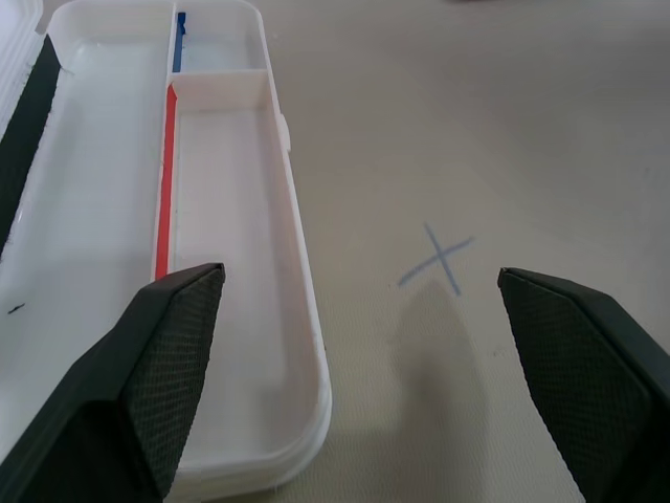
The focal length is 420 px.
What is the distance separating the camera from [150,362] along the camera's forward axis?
0.062m

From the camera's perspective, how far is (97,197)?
13.7 centimetres

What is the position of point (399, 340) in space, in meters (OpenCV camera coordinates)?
(0.018, 0.024, 0.115)

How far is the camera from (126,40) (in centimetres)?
18.8

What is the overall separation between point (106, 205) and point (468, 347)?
12.2 centimetres

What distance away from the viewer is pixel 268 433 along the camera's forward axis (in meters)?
0.098

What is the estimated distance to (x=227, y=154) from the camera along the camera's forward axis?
15.2 centimetres

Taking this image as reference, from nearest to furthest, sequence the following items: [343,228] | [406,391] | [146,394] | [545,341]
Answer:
1. [146,394]
2. [545,341]
3. [406,391]
4. [343,228]

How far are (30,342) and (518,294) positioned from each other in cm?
12.3

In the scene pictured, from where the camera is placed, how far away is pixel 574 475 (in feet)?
0.231

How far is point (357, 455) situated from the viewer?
0.318ft

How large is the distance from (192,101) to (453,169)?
104mm

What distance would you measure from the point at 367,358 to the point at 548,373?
0.045 metres

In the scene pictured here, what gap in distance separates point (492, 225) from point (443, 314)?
40mm

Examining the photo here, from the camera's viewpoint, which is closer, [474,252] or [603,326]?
[603,326]

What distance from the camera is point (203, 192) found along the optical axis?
14.1cm

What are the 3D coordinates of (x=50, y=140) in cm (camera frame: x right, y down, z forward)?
(-10.4, -4.2, 14.9)

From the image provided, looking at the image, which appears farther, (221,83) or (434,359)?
(221,83)

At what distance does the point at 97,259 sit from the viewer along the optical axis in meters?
0.124

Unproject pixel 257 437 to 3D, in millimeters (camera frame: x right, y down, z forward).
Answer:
(-18, 43, 97)

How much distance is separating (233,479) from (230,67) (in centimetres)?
16.2

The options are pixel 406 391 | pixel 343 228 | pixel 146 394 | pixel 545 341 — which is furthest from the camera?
pixel 343 228

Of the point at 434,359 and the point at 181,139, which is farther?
the point at 181,139
